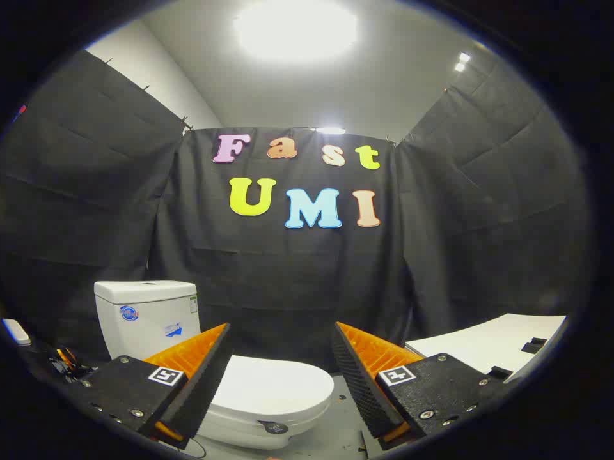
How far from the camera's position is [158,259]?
1.073 metres

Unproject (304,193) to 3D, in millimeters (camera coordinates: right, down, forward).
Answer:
(-17, -273, 1360)

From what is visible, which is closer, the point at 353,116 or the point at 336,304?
the point at 336,304

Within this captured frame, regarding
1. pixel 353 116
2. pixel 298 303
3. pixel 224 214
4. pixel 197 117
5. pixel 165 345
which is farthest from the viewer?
pixel 353 116

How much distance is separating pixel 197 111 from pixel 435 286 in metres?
2.730

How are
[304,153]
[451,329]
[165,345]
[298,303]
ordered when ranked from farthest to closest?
[304,153], [298,303], [451,329], [165,345]

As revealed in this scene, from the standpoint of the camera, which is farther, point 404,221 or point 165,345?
point 404,221

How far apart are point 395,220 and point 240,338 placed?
1244 millimetres

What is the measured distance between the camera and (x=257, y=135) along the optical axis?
5.138 feet

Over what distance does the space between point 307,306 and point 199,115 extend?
2.398m

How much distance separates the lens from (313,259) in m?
1.192

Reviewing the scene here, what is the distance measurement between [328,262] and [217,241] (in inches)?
27.16

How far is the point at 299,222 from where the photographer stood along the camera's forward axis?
1282 millimetres

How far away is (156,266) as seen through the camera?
1058mm

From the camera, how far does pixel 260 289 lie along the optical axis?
1.117m

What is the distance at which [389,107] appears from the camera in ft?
5.955

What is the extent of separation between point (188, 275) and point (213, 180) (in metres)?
0.765

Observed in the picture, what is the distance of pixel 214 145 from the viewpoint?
4.865 feet

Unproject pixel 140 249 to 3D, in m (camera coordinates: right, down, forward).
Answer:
(-1.027, 0.128, 0.994)

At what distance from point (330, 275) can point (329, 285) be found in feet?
0.208

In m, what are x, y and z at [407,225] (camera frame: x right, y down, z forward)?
(0.598, -0.038, 1.143)

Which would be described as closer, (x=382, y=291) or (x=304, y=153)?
(x=382, y=291)

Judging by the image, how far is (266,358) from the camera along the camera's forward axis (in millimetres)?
976
